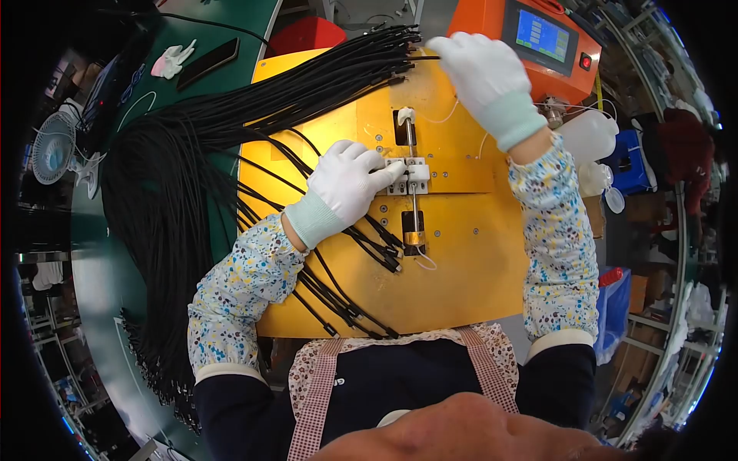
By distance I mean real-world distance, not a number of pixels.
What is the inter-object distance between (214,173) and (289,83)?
18.2cm

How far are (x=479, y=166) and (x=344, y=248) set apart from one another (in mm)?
231

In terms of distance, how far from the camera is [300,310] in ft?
0.989

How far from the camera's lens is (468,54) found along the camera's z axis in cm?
14.6

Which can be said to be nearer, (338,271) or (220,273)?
(220,273)

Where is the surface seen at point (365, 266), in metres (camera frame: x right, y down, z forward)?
(-0.015, 0.041, 0.313)

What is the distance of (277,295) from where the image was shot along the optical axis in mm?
285

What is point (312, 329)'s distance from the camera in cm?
30.0

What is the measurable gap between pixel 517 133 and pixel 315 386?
0.313 meters

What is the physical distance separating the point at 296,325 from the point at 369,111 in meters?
0.326

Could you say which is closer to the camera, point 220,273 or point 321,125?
point 220,273

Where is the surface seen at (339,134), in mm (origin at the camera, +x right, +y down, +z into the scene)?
(-54, -146, 313)

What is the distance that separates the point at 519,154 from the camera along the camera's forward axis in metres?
0.177

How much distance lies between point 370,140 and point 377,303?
0.226m

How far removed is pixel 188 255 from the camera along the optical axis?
264mm

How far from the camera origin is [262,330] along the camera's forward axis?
0.987ft

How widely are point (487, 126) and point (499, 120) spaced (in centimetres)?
1.5

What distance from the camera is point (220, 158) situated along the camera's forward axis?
0.299 meters

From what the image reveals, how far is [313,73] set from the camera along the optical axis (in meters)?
0.288

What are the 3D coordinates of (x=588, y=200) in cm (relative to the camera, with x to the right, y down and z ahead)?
(39.6, -6.7, 30.2)

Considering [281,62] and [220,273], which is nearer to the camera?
[220,273]
